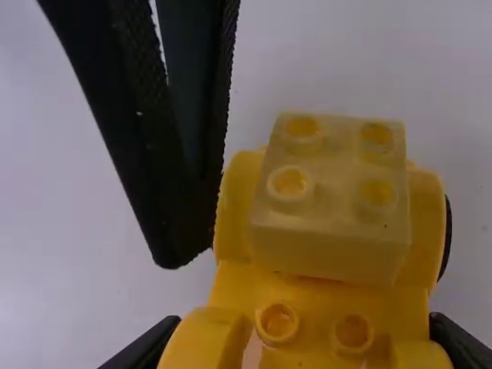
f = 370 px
Using the gripper's own axes, the move from the fingertips to the pale translucent block located at (331,200) is 6 mm to the right, 39 mm up and 0 mm back.
